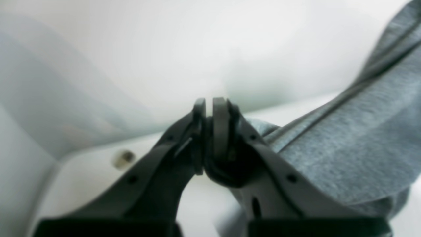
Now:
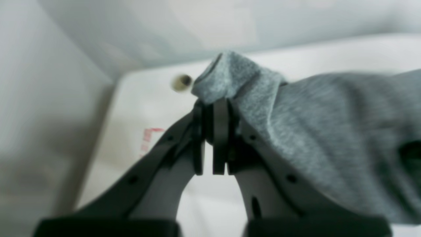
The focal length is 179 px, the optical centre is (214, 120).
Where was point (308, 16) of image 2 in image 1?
[224, 96]
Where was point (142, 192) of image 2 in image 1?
on the gripper
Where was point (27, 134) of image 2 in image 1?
out of view
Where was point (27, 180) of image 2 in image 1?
out of view
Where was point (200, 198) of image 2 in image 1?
out of view
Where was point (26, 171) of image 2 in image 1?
out of view
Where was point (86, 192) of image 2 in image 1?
out of view
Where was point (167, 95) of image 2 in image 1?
[108, 172]
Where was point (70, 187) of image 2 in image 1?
out of view
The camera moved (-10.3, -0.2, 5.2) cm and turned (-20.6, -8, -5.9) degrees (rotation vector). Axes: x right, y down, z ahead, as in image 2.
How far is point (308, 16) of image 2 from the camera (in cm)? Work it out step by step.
In image 1: (224, 96)
Lens distortion: small
Without the rotation = (224, 96) rotated by (20.6, 8, 5.9) degrees = (259, 25)
Disparity in x = 259 - 308 = -49 px
Pixels from centre = 259 - 214 = 45 px
Depth = (focal length · move right - pixels from centre · move ahead) / disparity = (179 · (-10.3) - 45 · 5.2) / (-49) = (-1843.7 - 234) / (-49) = -2077.7 / (-49) = 42.4 cm
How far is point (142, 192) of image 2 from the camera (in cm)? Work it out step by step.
In image 1: it moves with the camera, so can't triangulate
Estimated depth ≈ 5.7 cm
